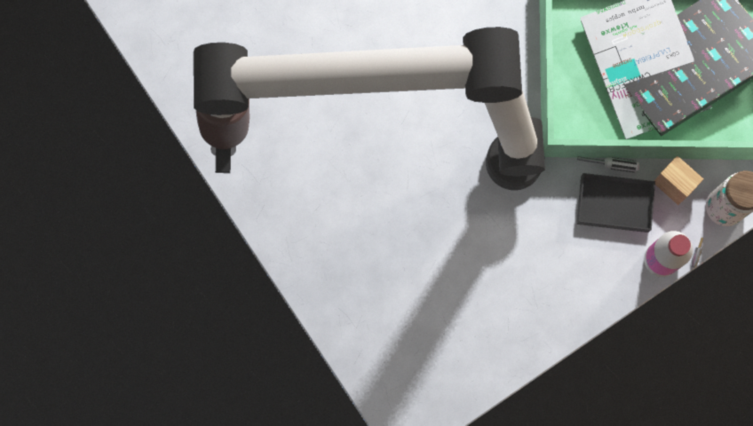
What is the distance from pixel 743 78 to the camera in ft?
6.566

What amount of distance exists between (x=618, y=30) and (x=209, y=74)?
0.744 m

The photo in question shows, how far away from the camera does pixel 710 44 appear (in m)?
2.031

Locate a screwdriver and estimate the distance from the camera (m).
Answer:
(614, 163), 2.026 m

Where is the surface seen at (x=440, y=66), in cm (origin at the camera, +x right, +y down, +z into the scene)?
(7.6, -17.4, 155.0)

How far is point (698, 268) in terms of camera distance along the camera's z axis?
2.656 meters

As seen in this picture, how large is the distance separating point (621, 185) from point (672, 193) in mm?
80

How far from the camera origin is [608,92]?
2042mm

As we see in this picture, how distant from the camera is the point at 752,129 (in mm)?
2054

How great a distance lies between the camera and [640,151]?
200.4 centimetres

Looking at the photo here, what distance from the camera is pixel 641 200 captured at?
2029 mm

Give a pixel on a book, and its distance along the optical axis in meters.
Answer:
(635,51), 2.039 meters

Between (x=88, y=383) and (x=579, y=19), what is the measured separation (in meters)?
1.218

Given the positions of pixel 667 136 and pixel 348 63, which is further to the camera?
pixel 667 136

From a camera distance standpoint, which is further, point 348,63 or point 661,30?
point 661,30

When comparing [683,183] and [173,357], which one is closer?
[683,183]

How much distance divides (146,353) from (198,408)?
0.153 metres

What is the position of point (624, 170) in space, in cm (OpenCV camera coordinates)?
(38.5, -6.5, 203.2)

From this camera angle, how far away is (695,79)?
2.017 metres
